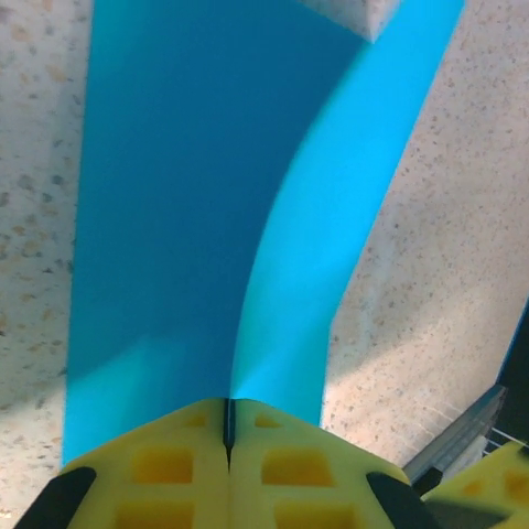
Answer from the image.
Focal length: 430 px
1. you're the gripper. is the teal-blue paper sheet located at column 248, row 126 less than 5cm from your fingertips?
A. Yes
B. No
B
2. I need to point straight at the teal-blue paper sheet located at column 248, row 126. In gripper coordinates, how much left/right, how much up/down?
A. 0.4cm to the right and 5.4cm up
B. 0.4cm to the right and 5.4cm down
A
